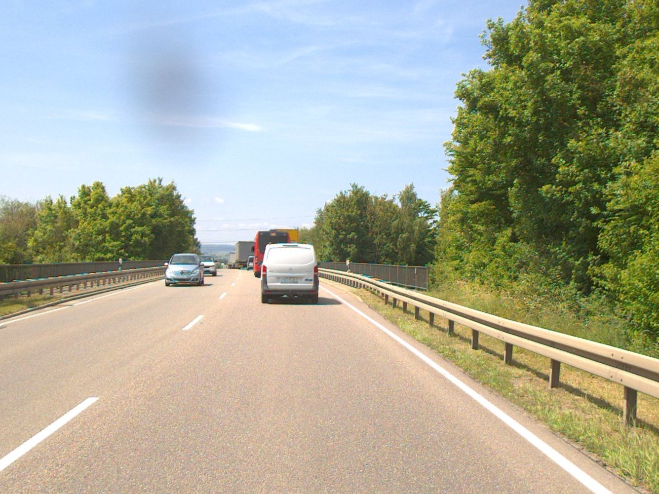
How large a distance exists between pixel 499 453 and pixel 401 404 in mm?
2094

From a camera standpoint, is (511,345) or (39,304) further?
(39,304)

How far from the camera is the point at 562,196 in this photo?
1841 centimetres

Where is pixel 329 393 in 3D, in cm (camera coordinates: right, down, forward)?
(0, 156, 889)

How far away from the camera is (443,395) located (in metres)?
8.98

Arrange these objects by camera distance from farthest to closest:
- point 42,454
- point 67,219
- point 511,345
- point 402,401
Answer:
point 67,219 > point 511,345 > point 402,401 > point 42,454

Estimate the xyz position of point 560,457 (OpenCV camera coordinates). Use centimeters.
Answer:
(179, 156, 621)

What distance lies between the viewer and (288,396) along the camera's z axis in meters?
8.77

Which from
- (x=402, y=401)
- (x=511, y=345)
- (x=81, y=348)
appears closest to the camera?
(x=402, y=401)

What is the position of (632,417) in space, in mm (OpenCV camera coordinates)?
(2805, 1503, 7423)

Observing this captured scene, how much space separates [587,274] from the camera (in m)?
17.4

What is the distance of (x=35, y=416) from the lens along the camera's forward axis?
7.51 m

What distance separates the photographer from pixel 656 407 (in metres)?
8.45

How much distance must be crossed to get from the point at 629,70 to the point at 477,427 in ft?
37.9

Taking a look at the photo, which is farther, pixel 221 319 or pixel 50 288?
pixel 50 288

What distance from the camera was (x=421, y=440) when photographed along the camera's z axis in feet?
21.8

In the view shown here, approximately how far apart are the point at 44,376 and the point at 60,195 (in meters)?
67.2

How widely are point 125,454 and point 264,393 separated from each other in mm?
2923

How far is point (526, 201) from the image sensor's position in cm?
2051

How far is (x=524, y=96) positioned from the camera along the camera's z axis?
17.0 meters

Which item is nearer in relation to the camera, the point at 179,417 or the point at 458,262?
the point at 179,417

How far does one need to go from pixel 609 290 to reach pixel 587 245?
248 centimetres

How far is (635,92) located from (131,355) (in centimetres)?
1066
